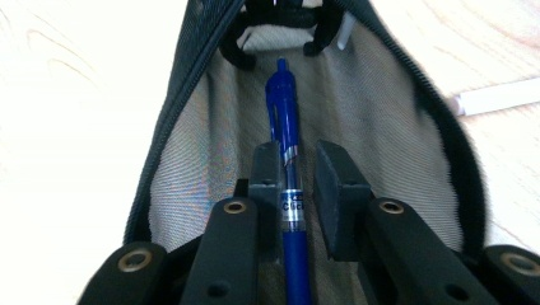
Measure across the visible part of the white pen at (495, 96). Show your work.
Actual size ≈ 1.3 cm
Opposite edges: (493, 85), (498, 110)
Size in pixels = sqrt((498 - 493)^2 + (110 - 85)^2) = 25 px
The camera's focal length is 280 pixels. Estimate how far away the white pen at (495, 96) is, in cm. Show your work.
Distance from the camera = focal length * actual size / size in pixels = 280 * 1.3 / 25 = 14.6 cm
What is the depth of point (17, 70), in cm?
17.7
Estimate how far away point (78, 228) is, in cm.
15.3
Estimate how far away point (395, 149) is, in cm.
15.0
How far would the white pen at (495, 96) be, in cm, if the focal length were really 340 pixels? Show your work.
Distance from the camera = focal length * actual size / size in pixels = 340 * 1.3 / 25 = 17.7 cm
